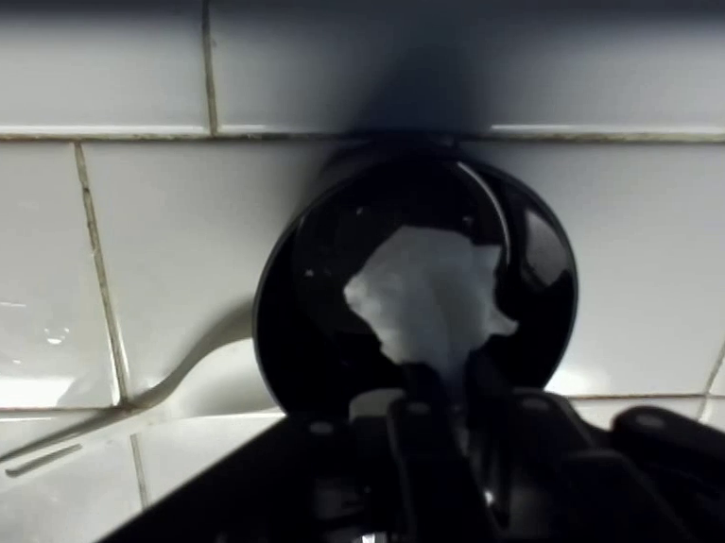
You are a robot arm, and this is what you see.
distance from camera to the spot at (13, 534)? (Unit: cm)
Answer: 28.6
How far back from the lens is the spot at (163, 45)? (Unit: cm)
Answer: 18.8
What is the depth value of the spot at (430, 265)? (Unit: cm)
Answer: 16.7
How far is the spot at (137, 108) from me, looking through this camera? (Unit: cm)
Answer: 19.6
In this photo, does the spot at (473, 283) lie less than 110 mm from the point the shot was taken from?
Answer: No.
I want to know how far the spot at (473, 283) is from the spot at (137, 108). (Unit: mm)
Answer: 107
